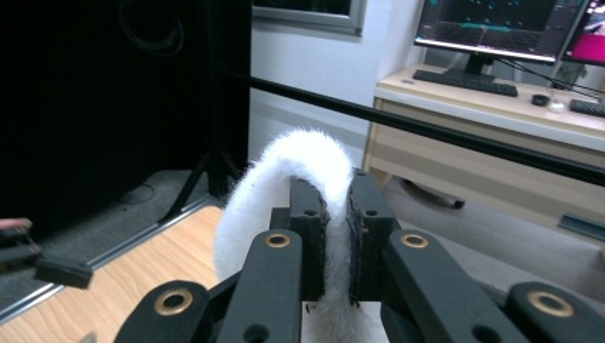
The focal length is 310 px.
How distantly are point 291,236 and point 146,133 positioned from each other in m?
1.66

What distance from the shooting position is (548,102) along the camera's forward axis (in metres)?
1.20

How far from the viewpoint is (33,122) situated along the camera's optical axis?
3.692 feet

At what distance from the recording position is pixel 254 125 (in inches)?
72.51

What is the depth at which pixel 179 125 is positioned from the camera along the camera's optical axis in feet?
5.43

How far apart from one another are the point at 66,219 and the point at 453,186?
1722 mm

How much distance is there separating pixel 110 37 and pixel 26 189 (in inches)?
26.62

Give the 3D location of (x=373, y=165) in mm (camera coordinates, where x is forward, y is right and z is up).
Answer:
(1536, 352, 30)

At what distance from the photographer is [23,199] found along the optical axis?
1.20 metres

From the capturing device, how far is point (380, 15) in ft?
3.91

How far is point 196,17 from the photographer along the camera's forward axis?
4.283ft

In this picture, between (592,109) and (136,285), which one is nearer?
(136,285)

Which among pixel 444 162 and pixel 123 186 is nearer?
pixel 444 162

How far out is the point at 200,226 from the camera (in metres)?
0.67

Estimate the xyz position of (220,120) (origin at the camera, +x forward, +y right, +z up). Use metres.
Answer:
(1.555, -0.408, 0.252)

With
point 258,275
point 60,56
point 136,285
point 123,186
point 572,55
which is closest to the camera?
point 258,275

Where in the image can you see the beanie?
(286, 177)

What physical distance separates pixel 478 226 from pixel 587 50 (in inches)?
36.53
